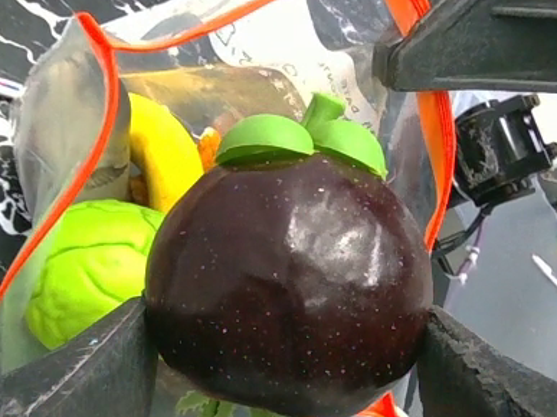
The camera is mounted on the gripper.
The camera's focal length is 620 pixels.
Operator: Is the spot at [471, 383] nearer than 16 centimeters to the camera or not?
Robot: yes
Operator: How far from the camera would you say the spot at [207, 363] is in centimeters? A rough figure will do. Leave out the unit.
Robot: 12
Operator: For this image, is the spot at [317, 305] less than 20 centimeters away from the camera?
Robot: yes
